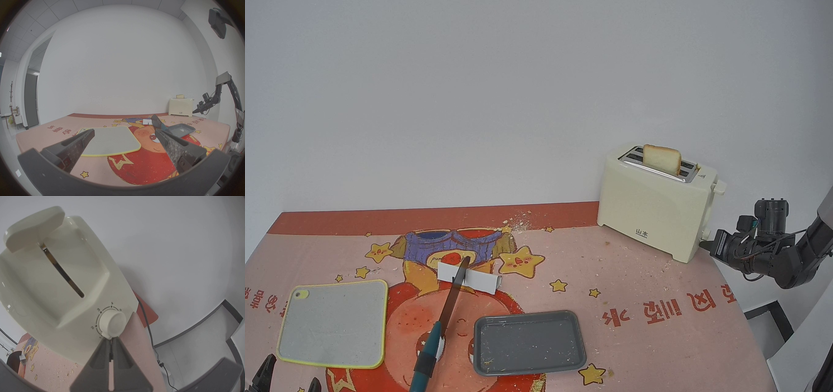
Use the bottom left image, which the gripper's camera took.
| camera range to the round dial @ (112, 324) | 78 mm |
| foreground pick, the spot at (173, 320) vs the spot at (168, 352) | The spot at (173, 320) |
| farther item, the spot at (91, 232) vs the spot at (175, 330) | The spot at (175, 330) |
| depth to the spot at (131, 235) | 205 mm |
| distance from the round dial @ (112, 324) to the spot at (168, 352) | 864 mm |
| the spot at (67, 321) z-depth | 60 mm |
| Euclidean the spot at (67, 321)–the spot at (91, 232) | 96 mm |
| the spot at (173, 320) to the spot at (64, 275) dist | 568 mm |
